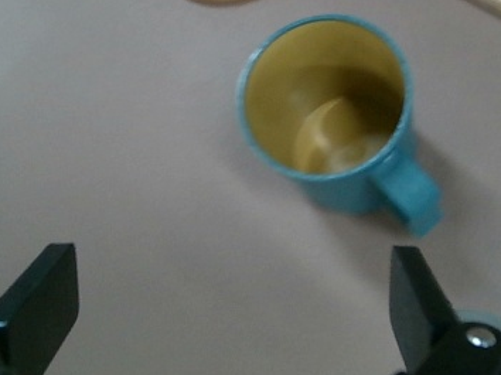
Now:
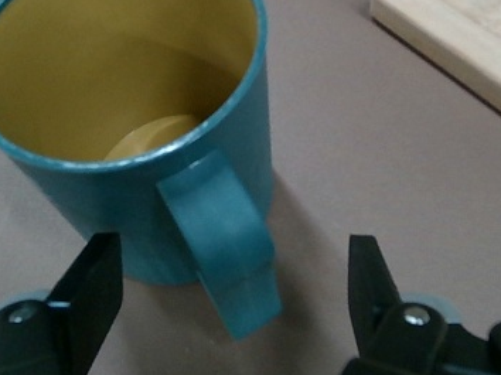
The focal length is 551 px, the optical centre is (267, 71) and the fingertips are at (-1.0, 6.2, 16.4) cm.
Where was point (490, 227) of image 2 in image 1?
out of view
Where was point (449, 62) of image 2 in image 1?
out of view
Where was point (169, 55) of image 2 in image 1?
[329, 69]
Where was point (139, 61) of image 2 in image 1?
[311, 76]
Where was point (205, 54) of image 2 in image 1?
[354, 65]
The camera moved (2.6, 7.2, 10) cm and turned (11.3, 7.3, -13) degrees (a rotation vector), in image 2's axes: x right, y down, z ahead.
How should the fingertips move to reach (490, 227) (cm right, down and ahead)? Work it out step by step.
Match in image 1: out of view, so can't triangulate
Depth ~ 20.8 cm
Right of the camera = (x - centre x) * depth / focal length = (490 - 267) * 20.8 / 551 = 8.4 cm
Down from the camera = (y - centre y) * depth / focal length = (227 - 71) * 20.8 / 551 = 5.9 cm
Offset = (right, down, depth) - fingertips = (8.4, 5.9, 20.8) - (-1.0, 6.2, 16.4) = (9.4, -0.3, 4.4) cm
If I closed now, would that point be between the fingertips? no
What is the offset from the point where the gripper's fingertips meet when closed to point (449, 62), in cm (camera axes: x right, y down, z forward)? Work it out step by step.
Match in image 1: out of view, so can't triangulate
Depth ~ 24.9 cm
Right of the camera = (x - centre x) * depth / focal length = (449 - 267) * 24.9 / 551 = 8.2 cm
Down from the camera = (y - centre y) * depth / focal length = (62 - 71) * 24.9 / 551 = -0.4 cm
Offset = (right, down, depth) - fingertips = (8.2, -0.4, 24.9) - (-1.0, 6.2, 16.4) = (9.2, -6.6, 8.5) cm
If I closed now, would that point be between the fingertips? no
